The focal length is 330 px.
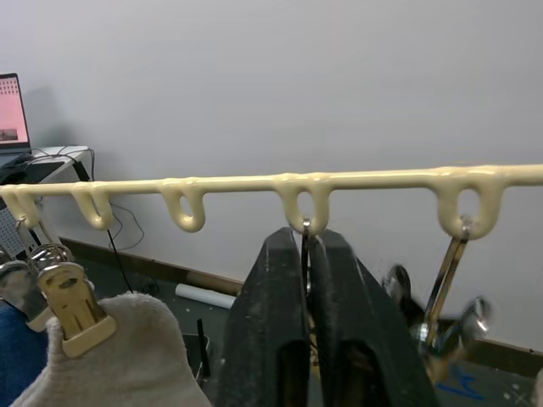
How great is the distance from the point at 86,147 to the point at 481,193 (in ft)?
3.56

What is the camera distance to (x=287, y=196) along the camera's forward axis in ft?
0.30

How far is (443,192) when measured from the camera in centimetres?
8.3

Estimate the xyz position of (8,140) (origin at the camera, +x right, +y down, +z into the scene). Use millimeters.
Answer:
(-801, -189, 997)

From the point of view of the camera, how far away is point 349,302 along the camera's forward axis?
0.07 m

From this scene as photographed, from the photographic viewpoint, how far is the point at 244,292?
0.07m

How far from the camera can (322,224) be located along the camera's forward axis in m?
0.09

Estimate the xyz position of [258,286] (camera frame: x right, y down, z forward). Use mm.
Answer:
(-3, 18, 70)

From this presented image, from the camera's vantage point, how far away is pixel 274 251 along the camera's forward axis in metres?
0.08

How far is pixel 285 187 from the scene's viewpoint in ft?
0.30

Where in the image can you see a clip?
[305,255]

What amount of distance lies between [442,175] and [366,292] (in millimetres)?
36

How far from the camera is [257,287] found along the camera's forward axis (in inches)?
2.73

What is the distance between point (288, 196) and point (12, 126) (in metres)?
1.22
